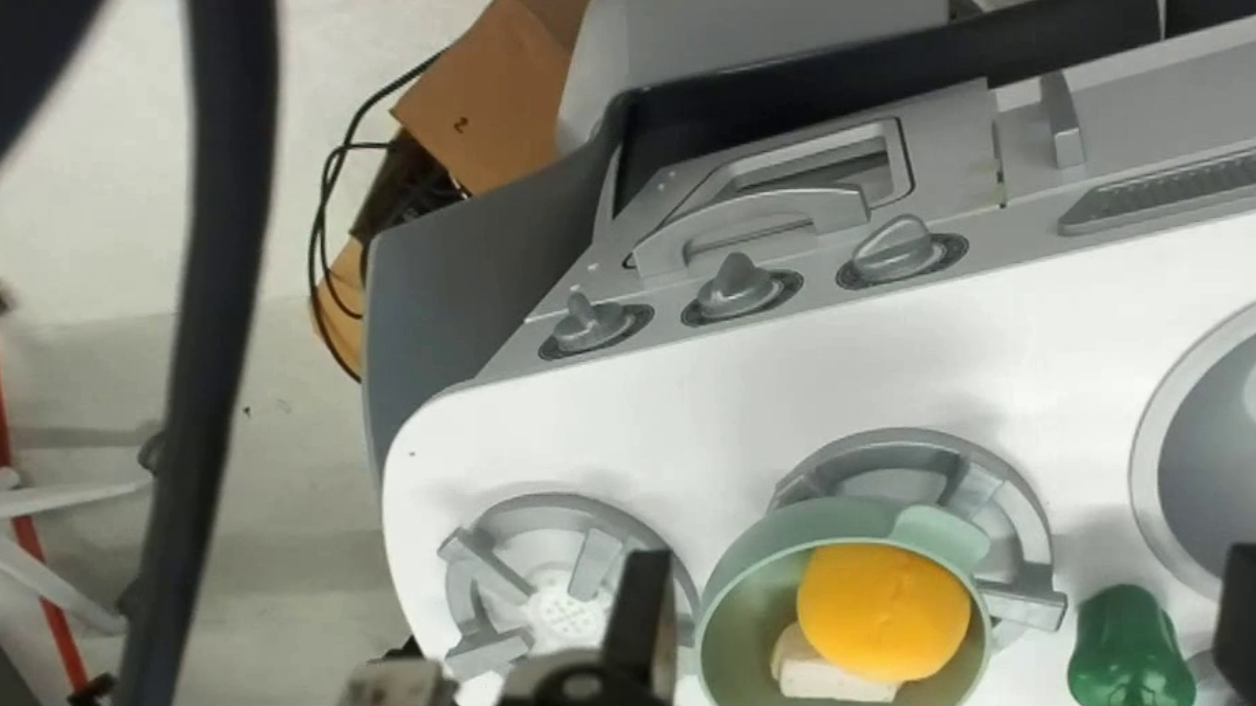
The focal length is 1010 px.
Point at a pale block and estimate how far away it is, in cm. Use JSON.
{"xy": [834, 676], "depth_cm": 41.5}
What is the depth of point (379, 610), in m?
1.76
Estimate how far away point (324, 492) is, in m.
1.63
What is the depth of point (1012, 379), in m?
0.40
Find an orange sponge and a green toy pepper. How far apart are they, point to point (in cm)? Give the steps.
Orange sponge: at (882, 609), depth ≈ 37.8 cm
Green toy pepper: at (1129, 658), depth ≈ 41.0 cm
Offset in the image plane ≈ 10.7 cm
Depth offset = 41.0 - 37.8 = 3.2 cm
Straight-line distance = √(offset in the image plane² + depth offset²) = √(10.7² + 3.2²) = 11.2 cm
